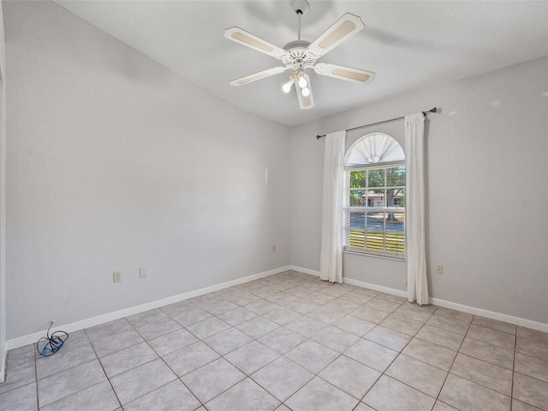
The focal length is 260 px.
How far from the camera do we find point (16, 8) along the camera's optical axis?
249 centimetres

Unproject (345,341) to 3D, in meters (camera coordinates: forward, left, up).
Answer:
(2.45, -0.69, -1.29)

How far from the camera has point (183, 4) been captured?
245 cm

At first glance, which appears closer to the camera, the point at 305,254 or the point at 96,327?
the point at 96,327

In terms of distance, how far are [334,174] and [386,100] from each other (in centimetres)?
129

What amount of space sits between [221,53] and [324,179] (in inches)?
92.7

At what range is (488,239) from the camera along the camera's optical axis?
283cm

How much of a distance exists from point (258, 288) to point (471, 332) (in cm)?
266

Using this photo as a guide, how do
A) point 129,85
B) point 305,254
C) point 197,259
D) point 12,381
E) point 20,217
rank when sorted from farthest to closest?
point 305,254 → point 197,259 → point 129,85 → point 20,217 → point 12,381

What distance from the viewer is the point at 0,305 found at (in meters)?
2.04

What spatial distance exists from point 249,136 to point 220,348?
126 inches

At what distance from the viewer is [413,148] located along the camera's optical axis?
3.32m

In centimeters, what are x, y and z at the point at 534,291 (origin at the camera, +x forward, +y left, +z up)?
(256, -270, -90)

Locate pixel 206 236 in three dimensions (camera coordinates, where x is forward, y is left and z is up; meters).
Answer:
(3.85, 0.97, -0.46)

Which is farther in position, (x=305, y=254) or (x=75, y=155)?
(x=305, y=254)

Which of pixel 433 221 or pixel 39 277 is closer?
pixel 39 277

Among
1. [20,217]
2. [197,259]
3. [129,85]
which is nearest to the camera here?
[20,217]

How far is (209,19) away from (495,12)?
249cm

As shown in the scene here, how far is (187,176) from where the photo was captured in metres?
3.64

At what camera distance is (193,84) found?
3.68m

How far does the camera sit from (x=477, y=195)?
2.91m

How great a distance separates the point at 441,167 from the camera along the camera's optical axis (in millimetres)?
3178

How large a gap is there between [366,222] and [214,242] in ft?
7.69
